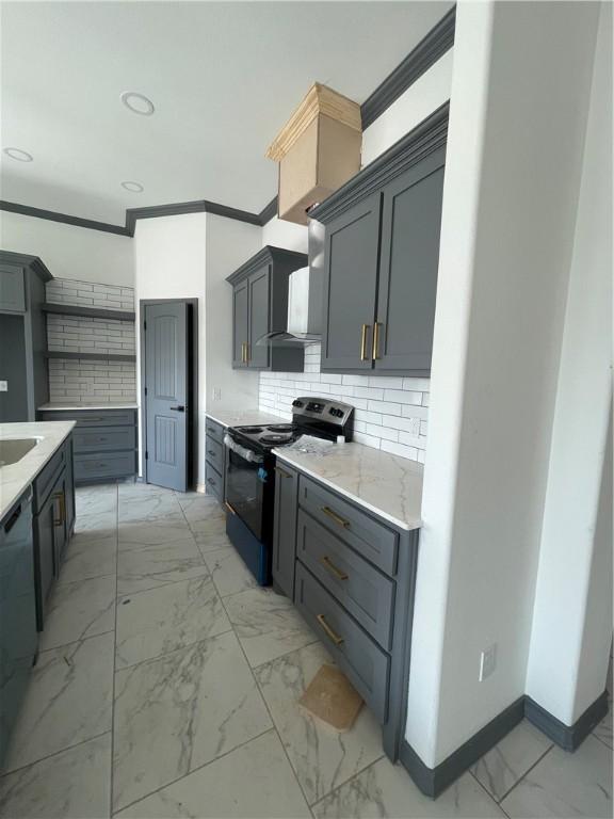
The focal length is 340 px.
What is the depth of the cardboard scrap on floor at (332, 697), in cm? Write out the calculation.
Edge pixels: (307, 685), (358, 716)
True span ≈ 25.3 cm
Apparent span = √((358 - 307)² + (716 - 685)²) = 60 px
Depth = focal length × true span / apparent span = 340 × 25.3 / 60 = 143.4 cm
